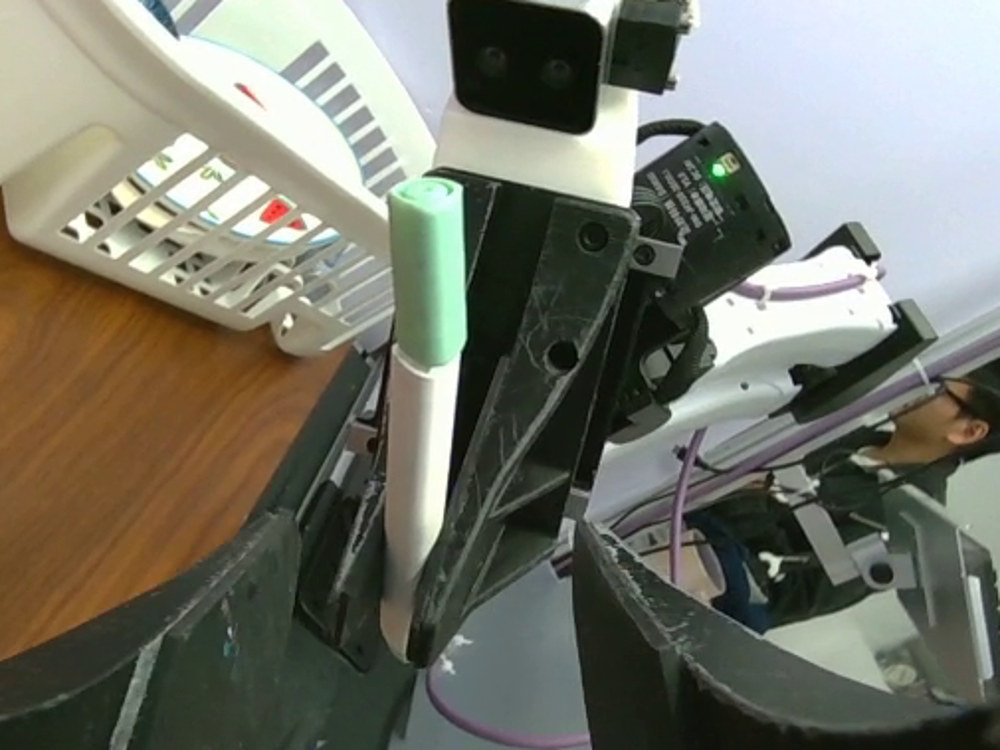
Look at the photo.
Should a planner that only sees the left half of the picture be able to grasp the white dish basket at <191, 125>?
yes
Which side of the frame, right or left, is free of the white dish basket at <191, 125>?
right
